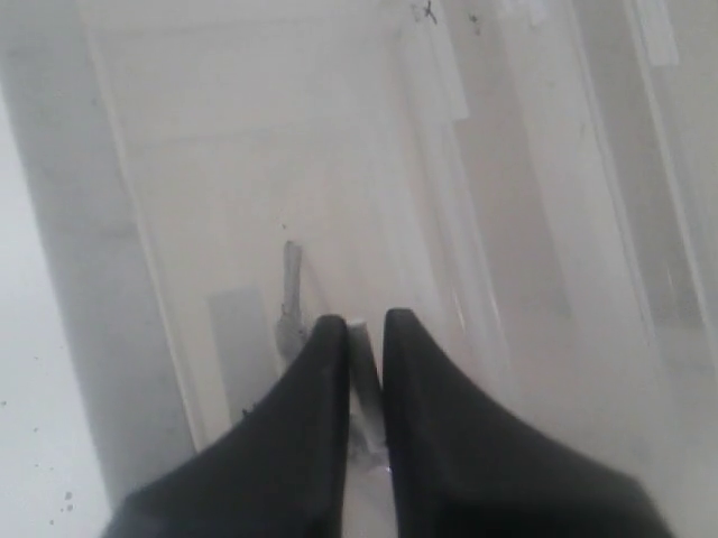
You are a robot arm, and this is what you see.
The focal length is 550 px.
1. Range to the spot at (712,161)? Report lengths in m.
The camera sees the spot at (712,161) at a depth of 0.227 m.
